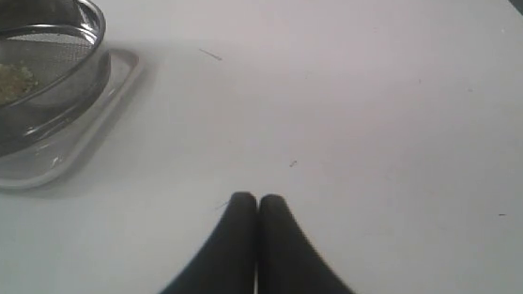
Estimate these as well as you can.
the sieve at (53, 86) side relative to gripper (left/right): left
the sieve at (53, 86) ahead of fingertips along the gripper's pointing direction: 23.7 cm
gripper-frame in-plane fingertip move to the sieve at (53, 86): left 15.2 cm, down 4.0 cm
